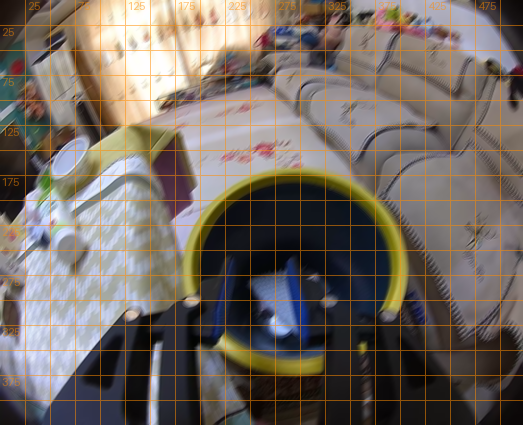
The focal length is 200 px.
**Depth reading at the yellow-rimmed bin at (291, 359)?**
12.9 centimeters

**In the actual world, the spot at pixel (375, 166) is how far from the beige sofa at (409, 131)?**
25.7 centimeters

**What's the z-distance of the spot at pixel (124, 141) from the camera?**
28.4 centimeters

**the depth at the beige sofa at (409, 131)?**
63.5 centimeters

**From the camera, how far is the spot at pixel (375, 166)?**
69.0 centimeters

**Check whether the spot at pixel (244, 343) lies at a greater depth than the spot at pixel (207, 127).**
no

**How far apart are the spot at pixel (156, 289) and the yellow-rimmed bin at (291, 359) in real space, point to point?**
12.8 centimeters

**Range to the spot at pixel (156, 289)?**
14.8 centimeters

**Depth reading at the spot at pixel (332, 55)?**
134.1 centimeters

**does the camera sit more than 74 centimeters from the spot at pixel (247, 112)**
yes

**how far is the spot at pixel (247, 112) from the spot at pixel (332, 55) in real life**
103.1 centimeters

